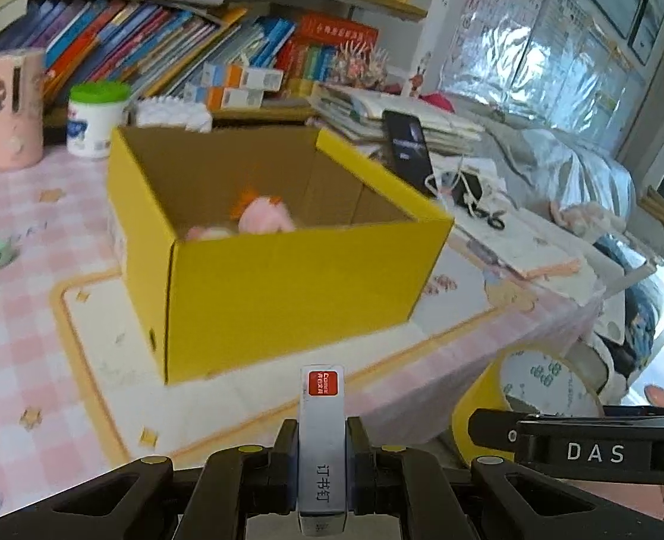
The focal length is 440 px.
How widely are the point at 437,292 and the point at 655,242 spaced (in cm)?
306.3

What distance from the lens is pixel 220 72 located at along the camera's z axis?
2.383 feet

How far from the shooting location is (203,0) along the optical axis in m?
0.66

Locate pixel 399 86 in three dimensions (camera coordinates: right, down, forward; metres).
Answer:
(0.158, -0.435, 0.979)

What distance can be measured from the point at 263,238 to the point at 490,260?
0.44 metres

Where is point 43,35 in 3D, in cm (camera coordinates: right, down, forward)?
(-45.3, -39.2, 52.8)

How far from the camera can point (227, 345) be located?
0.30 m

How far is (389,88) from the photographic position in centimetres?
99.8

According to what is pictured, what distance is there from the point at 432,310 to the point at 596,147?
2.93 metres

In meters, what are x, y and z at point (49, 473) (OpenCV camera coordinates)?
(-0.168, 0.115, 0.203)

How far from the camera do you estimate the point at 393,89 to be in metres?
0.99

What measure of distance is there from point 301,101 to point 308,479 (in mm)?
914

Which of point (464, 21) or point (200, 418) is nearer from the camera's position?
point (200, 418)

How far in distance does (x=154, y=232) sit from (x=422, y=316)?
287 mm

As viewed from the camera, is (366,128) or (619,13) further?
(619,13)

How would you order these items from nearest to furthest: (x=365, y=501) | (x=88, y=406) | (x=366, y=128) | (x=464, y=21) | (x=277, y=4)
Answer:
(x=365, y=501) → (x=88, y=406) → (x=366, y=128) → (x=277, y=4) → (x=464, y=21)

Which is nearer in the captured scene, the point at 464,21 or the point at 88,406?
the point at 88,406

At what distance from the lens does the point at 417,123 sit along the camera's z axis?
739 mm

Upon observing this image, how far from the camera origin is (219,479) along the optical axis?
0.260 feet

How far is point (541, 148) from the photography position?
166.4 centimetres

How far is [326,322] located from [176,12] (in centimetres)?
63.9

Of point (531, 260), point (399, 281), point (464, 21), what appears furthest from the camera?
point (464, 21)

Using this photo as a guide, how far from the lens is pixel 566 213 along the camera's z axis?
1.70m
